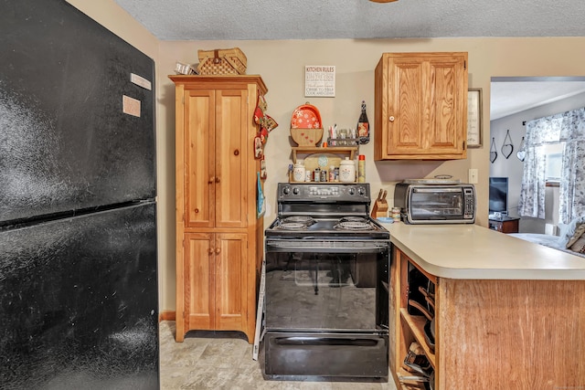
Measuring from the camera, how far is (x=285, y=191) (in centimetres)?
236

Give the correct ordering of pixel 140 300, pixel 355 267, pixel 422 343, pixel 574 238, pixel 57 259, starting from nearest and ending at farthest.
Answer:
pixel 57 259 → pixel 140 300 → pixel 422 343 → pixel 355 267 → pixel 574 238

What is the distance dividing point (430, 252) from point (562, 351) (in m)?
0.58

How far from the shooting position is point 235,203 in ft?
7.28

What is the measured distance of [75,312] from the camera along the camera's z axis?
660mm

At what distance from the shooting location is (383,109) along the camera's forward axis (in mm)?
2172

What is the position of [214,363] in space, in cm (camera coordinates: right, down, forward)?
(-52, 112, 203)

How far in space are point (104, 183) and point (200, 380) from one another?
1.62 metres

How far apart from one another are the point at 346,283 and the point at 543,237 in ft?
11.8

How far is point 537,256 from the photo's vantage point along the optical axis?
131cm

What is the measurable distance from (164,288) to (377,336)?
181 centimetres

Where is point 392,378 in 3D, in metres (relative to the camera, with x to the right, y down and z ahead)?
(0.61, 1.12, 1.85)

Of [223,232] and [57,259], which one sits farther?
[223,232]

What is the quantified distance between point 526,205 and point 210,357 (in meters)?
5.49

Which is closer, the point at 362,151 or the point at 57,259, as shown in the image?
the point at 57,259

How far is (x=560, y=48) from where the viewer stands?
7.94ft

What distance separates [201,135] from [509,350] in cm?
210

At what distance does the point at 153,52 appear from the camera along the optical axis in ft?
8.15

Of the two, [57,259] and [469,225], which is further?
[469,225]

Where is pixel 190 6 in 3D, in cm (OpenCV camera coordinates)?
(-68, -126, 204)

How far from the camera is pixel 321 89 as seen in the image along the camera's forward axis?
2504 mm

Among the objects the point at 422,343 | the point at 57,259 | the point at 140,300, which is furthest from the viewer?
the point at 422,343

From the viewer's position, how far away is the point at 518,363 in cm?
120
